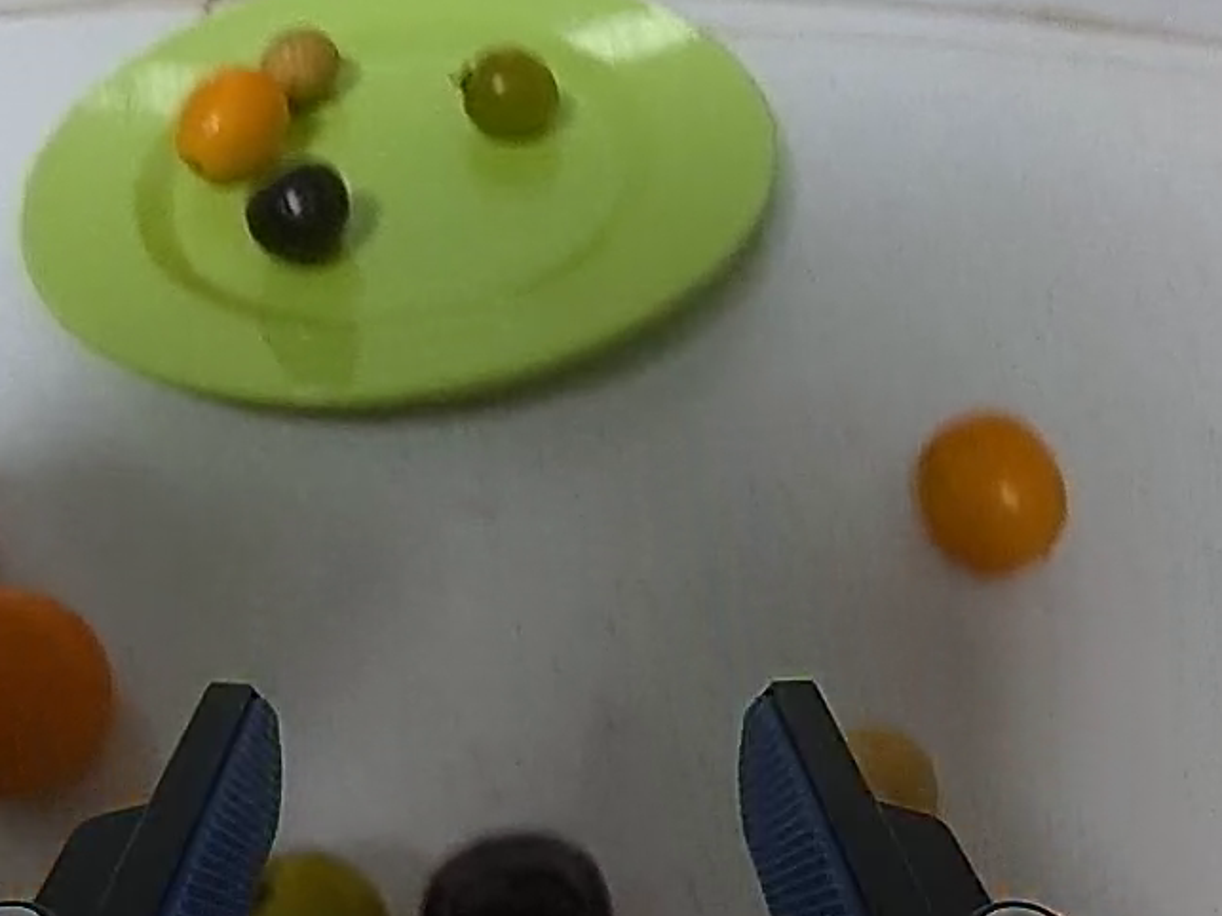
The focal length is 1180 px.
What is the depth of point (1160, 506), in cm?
24.4
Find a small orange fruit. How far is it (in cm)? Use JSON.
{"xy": [991, 491], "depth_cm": 22.1}
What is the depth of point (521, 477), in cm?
26.2
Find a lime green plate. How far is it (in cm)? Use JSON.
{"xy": [647, 248], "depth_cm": 29.5}
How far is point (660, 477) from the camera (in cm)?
26.0
